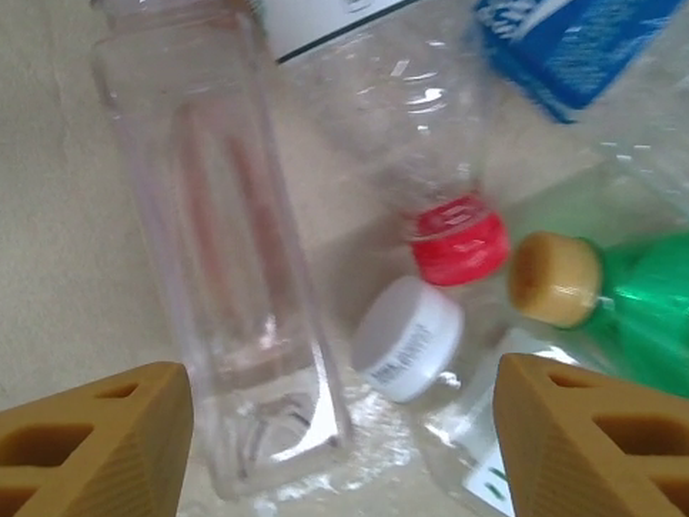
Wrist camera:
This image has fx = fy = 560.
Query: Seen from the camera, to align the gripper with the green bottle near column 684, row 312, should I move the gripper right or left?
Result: right
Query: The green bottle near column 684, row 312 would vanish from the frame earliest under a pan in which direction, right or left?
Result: left
